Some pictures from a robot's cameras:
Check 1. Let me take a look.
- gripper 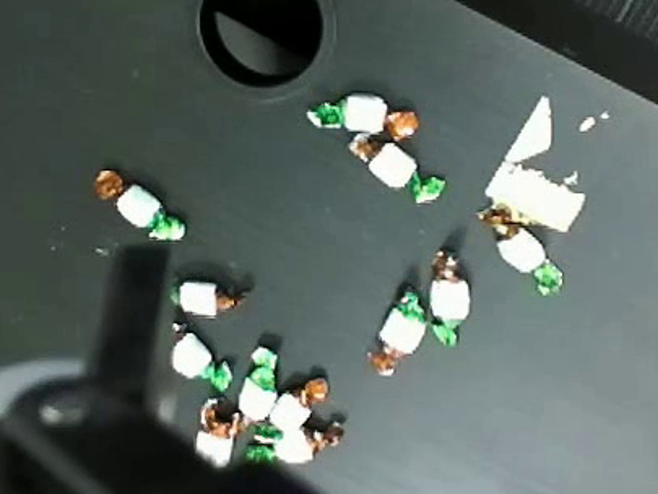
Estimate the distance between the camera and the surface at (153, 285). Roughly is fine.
6 in.

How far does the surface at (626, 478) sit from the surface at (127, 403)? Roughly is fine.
25 in.

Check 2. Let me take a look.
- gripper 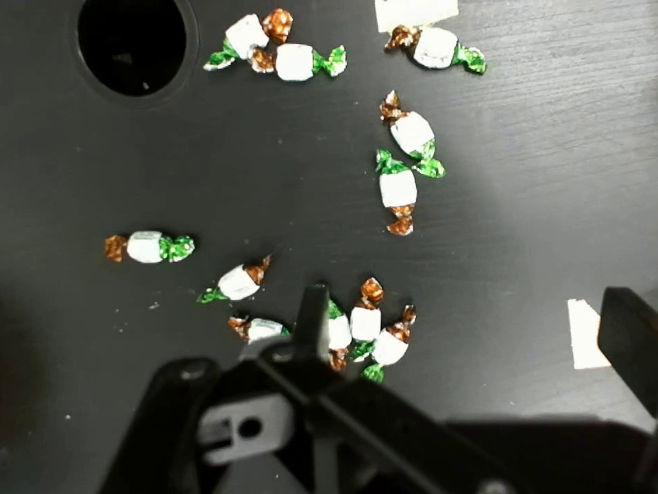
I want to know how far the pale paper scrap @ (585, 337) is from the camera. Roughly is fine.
13 in.

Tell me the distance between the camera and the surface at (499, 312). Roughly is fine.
13 in.

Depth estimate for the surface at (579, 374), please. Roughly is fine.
13 in.

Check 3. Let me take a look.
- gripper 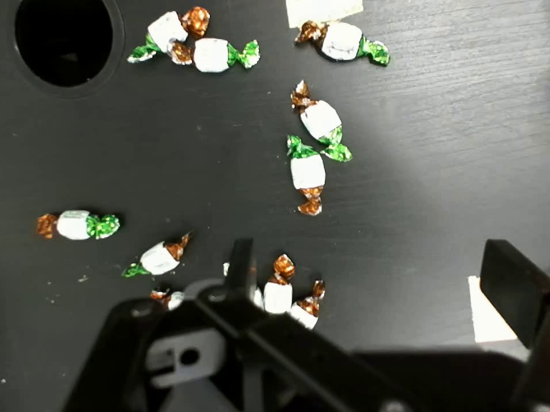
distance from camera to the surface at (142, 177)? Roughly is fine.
12 in.

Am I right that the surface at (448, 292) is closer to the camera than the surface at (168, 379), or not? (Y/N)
N.

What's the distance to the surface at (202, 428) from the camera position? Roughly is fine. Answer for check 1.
30 in.

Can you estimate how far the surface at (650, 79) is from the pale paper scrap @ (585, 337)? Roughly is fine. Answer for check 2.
7 in.

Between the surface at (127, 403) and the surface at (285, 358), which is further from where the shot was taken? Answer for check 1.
The surface at (285, 358).

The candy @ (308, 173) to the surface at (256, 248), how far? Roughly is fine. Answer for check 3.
3 in.

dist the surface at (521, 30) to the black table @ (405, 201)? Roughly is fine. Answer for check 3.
5 in.

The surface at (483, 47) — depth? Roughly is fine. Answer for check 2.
12 in.

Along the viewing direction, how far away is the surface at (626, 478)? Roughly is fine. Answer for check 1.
28 in.

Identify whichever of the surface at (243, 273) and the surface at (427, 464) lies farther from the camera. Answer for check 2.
The surface at (243, 273).

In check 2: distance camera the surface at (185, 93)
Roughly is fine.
13 in.

